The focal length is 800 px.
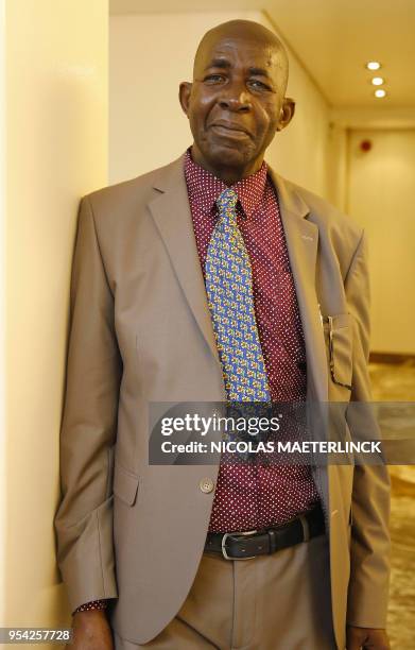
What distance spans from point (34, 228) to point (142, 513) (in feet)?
1.75

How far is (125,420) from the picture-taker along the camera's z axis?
4.71ft

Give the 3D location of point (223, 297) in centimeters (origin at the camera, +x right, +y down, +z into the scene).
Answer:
(3, -5, 144)

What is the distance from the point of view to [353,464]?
64.3 inches

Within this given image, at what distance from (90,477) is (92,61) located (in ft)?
2.62

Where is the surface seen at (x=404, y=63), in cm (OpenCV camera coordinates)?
(166, -220, 670)

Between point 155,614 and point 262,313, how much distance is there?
1.86ft

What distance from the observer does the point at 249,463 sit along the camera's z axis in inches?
56.9

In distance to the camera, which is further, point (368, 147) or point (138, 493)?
point (368, 147)

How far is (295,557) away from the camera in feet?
4.91

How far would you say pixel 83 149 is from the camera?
59.3 inches

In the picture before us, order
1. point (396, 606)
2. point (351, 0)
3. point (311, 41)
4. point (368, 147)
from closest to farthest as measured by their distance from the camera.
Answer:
point (396, 606), point (351, 0), point (311, 41), point (368, 147)

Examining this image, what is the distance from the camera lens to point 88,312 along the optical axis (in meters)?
1.41

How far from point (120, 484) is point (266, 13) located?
444cm

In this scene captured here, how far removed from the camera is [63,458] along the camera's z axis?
1.41m

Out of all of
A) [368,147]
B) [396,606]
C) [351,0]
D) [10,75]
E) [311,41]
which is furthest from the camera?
[368,147]

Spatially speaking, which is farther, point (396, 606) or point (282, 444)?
point (396, 606)

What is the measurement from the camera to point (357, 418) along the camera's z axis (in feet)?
5.35

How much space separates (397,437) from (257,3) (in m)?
3.27

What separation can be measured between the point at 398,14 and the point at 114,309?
443 centimetres

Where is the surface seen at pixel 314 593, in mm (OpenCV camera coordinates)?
(205, 513, 1523)

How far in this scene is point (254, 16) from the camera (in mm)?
5098
